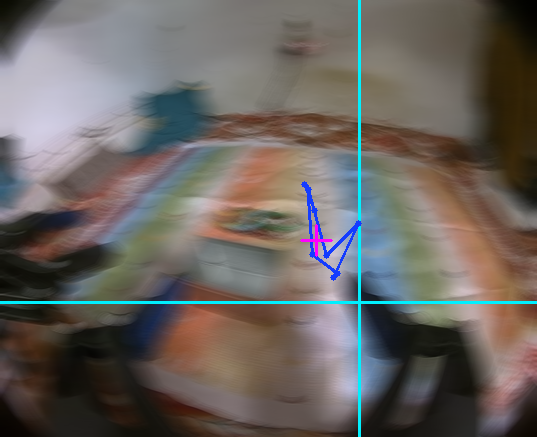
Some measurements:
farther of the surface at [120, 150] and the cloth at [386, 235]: the surface at [120, 150]
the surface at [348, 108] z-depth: 93.7 centimetres
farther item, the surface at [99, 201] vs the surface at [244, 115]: the surface at [244, 115]
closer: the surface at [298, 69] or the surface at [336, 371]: the surface at [336, 371]
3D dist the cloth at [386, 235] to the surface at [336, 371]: 30.6 centimetres
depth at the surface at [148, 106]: 98.7 centimetres
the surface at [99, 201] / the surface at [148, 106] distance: 78.6 centimetres
